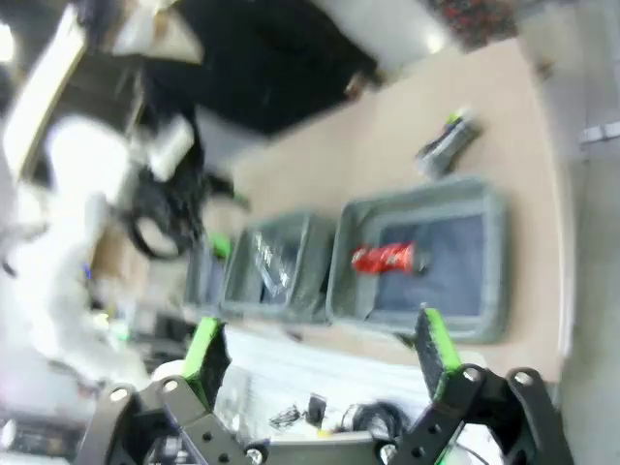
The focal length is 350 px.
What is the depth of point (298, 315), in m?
0.650
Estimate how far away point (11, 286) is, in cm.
298.8
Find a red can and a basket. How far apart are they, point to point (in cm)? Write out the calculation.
Red can: at (387, 258), depth ≈ 57.6 cm
Basket: at (496, 263), depth ≈ 42.8 cm
Offset across the image ≈ 12.2 cm
Depth offset = 57.6 − 42.8 = 14.8 cm
Total distance = √(offset across the image² + depth offset²) = √(12.2² + 14.8²) = 19.2 cm
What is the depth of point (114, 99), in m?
5.124
